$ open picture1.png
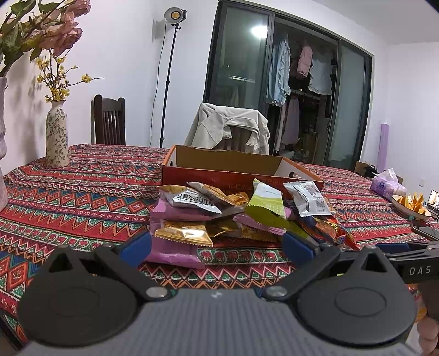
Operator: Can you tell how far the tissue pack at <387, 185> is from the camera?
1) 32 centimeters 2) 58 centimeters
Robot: 2) 58 centimeters
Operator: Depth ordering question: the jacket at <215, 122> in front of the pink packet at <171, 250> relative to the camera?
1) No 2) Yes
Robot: 1) No
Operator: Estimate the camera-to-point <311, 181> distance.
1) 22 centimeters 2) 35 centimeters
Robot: 2) 35 centimeters
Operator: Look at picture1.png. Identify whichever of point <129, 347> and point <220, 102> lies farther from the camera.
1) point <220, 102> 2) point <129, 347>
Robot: 1) point <220, 102>
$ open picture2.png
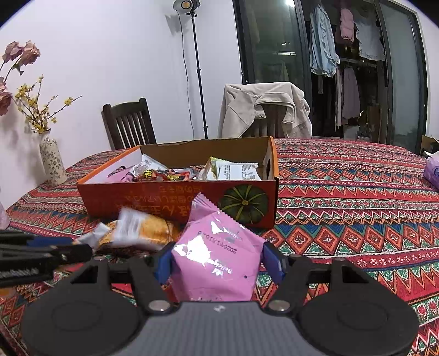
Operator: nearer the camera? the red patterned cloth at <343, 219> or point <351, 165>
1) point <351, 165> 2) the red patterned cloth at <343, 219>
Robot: 2) the red patterned cloth at <343, 219>
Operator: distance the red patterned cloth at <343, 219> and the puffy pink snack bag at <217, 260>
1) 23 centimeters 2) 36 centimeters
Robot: 1) 23 centimeters
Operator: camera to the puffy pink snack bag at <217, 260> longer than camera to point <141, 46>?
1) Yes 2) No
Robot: 2) No
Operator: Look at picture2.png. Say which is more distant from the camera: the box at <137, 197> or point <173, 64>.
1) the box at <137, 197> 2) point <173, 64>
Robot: 2) point <173, 64>
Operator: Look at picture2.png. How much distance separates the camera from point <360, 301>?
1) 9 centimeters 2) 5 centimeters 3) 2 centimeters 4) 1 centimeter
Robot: 2) 5 centimeters
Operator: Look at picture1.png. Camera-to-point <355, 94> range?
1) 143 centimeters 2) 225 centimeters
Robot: 2) 225 centimeters
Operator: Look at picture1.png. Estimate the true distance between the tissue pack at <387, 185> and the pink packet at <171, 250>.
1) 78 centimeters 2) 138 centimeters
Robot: 1) 78 centimeters
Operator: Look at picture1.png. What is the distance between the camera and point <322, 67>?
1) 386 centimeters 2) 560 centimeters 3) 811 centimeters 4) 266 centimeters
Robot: 4) 266 centimeters
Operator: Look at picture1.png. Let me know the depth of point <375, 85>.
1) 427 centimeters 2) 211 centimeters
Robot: 2) 211 centimeters
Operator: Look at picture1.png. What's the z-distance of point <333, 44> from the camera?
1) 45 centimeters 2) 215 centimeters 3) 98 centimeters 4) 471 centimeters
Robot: 2) 215 centimeters
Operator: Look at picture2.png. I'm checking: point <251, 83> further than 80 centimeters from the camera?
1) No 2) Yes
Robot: 2) Yes
